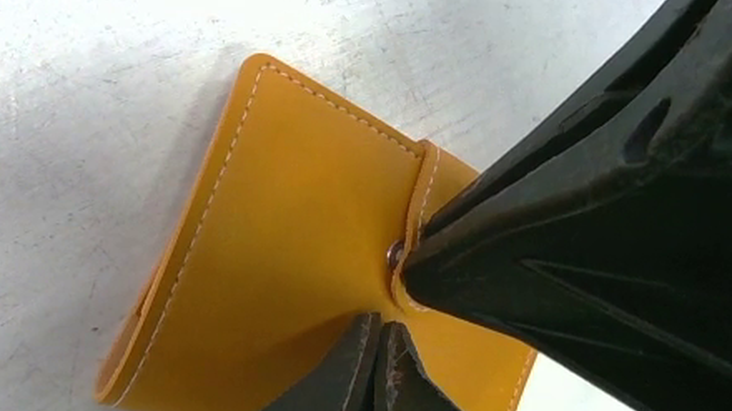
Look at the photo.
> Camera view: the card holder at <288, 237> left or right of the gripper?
left
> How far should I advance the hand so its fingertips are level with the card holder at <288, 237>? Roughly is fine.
roughly 0.01 m
